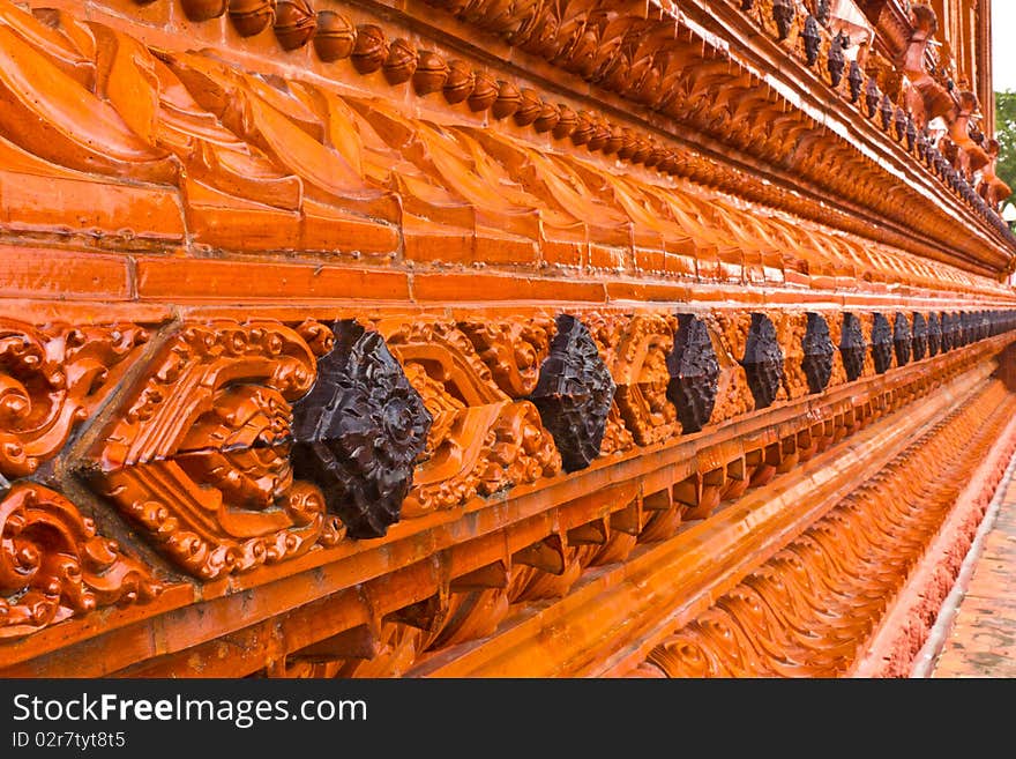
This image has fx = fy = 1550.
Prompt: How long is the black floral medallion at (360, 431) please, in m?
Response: 0.20 m

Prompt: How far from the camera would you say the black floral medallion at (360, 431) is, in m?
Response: 1.42 m

